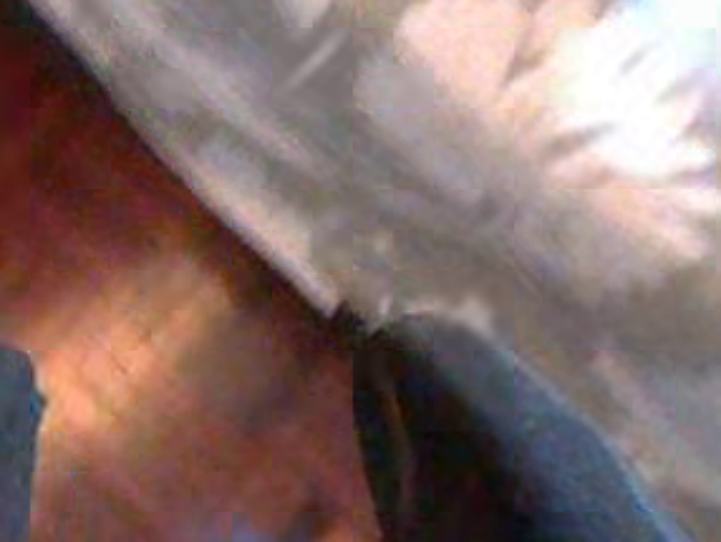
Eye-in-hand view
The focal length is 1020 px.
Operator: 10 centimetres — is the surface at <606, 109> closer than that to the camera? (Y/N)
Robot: N
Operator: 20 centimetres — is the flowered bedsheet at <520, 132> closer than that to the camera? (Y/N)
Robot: N
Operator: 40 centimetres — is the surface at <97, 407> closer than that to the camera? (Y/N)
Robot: N
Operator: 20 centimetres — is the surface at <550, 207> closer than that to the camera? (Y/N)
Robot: N
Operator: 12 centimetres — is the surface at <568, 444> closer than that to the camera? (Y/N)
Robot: Y
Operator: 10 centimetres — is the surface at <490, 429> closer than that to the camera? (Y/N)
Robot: Y
